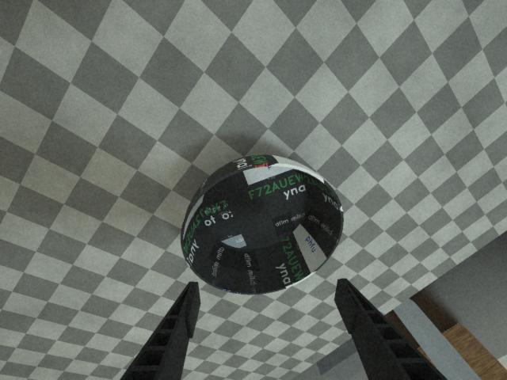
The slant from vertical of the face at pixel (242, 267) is 14°.
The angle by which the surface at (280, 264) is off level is 76°.
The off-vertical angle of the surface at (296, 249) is 16°.
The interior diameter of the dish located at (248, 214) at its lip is 11 centimeters.
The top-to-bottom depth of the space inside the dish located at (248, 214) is 4 centimeters.
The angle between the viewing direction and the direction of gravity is 29°.
